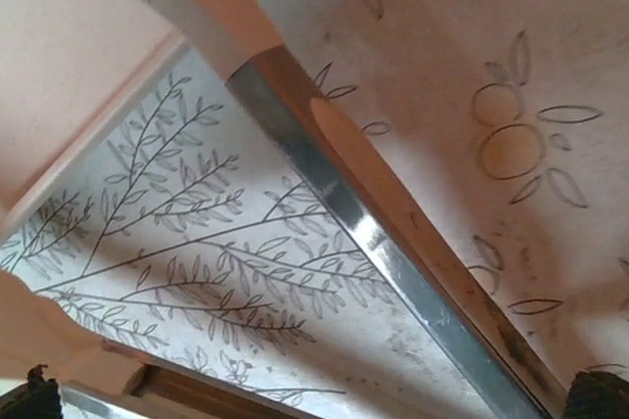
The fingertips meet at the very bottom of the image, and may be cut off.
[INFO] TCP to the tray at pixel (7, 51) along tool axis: 7.4cm
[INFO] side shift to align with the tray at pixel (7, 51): 8.1cm to the left
